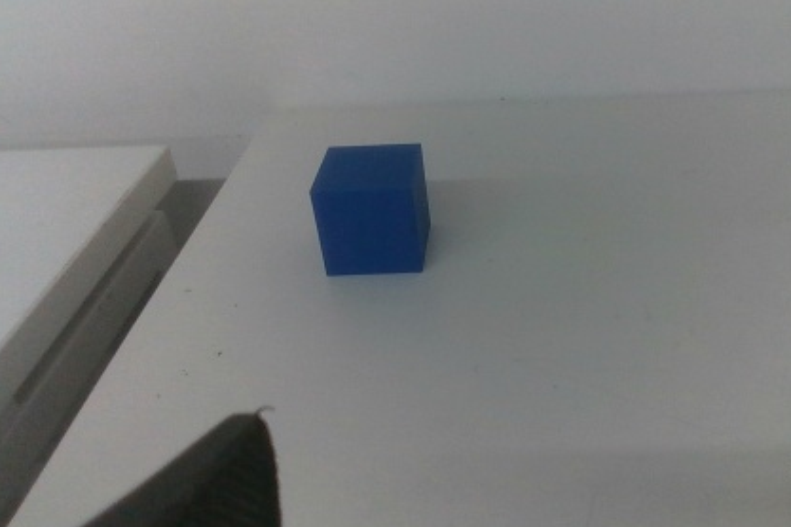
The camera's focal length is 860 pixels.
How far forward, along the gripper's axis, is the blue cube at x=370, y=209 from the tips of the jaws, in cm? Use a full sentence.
Depth-wise, along the approach, the blue cube at x=370, y=209 lies in front of the fingers by 29.0 cm.

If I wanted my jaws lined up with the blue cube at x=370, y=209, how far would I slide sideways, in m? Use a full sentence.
The horizontal offset in the image from the tool tip to the blue cube at x=370, y=209 is 0.070 m left.

